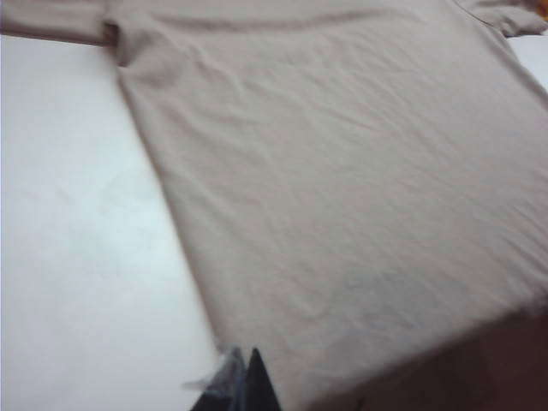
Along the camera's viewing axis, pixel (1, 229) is 20.9 cm out.
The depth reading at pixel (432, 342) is 25.4 cm.
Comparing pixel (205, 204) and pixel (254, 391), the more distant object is pixel (205, 204).
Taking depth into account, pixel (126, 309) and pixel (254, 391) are 15.0 cm apart.
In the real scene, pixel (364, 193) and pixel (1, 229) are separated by 23.9 cm, point to point.
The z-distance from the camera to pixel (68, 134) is 25.2 cm.
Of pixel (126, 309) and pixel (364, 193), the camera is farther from pixel (364, 193).
